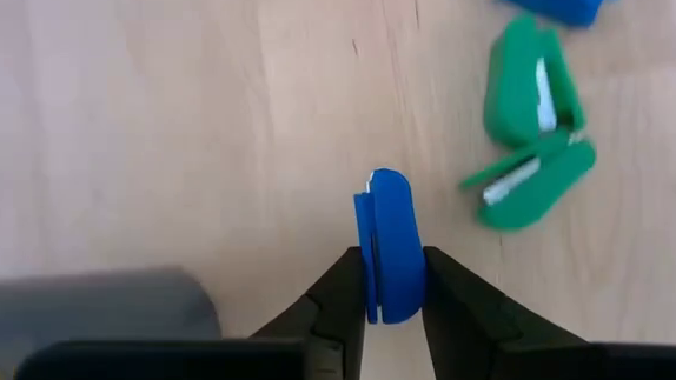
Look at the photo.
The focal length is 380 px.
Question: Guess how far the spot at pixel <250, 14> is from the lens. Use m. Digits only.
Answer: 0.146

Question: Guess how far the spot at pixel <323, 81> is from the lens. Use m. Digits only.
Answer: 0.141

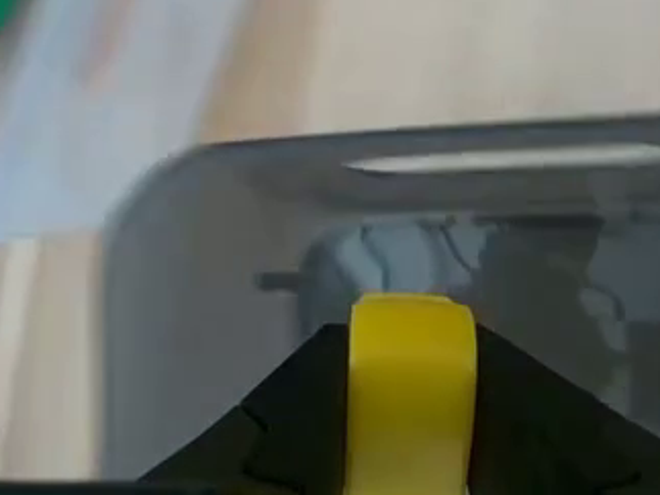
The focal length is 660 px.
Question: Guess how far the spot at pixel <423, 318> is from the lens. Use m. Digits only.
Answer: 0.091

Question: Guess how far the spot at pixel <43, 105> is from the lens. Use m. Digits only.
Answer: 0.216

